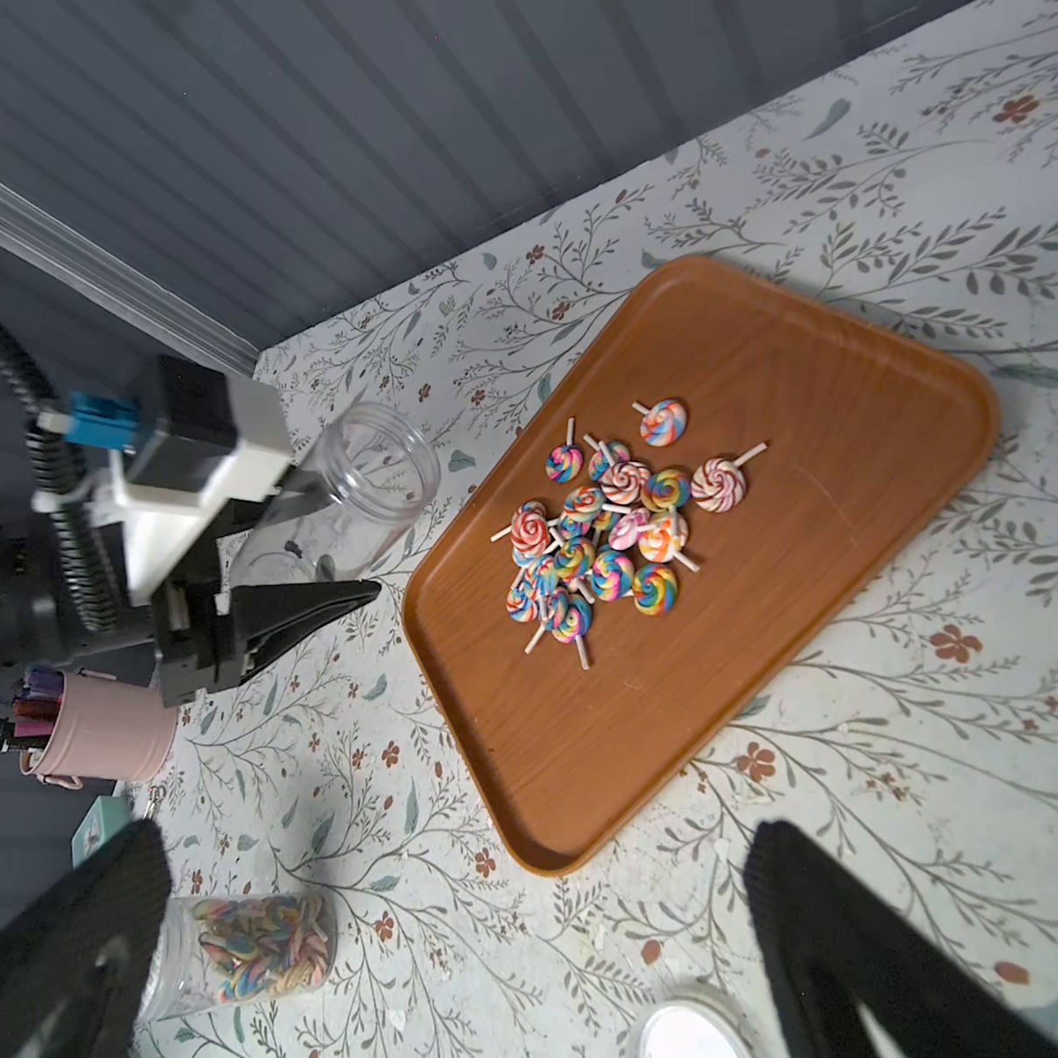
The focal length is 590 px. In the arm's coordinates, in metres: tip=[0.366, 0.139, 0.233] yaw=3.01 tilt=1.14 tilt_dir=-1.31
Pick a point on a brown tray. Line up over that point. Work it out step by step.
Brown tray: at (871, 413)
Going straight down, the gripper lands at: (815, 886)
Error right in the image: about 0.076 m
Error up in the image: about 0.181 m
Image right, in the arm's axes = (cos(yaw), sin(yaw)) = (cos(3.01), sin(3.01)) = (-0.991, 0.131)
Image up, in the arm's axes = (-sin(yaw), cos(yaw)) = (-0.131, -0.991)
Move = error right * image right + error up * image up = 0.076 * (-0.991, 0.131) + 0.181 * (-0.131, -0.991) = (-0.099, -0.169) m
Target = tip + move = (0.366, 0.139) + (-0.099, -0.169) = (0.267, -0.030) m
Distance to move = sqrt((-0.099)^2 + (-0.169)^2) = 0.196 m
Lined up already (within 0.02 m)? 0.196 >= 0.02, so no
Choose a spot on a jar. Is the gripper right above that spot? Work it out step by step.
Jar: at (242, 949)
Going straight down, the gripper lands at: (815, 886)
Error right in the image: about -0.310 m
Error up in the image: about -0.031 m
Image right, in the arm's axes = (cos(yaw), sin(yaw)) = (cos(3.01), sin(3.01)) = (-0.991, 0.131)
Image up, in the arm's axes = (-sin(yaw), cos(yaw)) = (-0.131, -0.991)
Move = error right * image right + error up * image up = -0.310 * (-0.991, 0.131) + (-0.031) * (-0.131, -0.991) = (0.311, -0.010) m
Target = tip + move = (0.366, 0.139) + (0.311, -0.010) = (0.677, 0.129) m
Distance to move = sqrt(0.311^2 + (-0.010)^2) = 0.311 m
Lined up (within 0.02 m)? 0.311 >= 0.02, so no
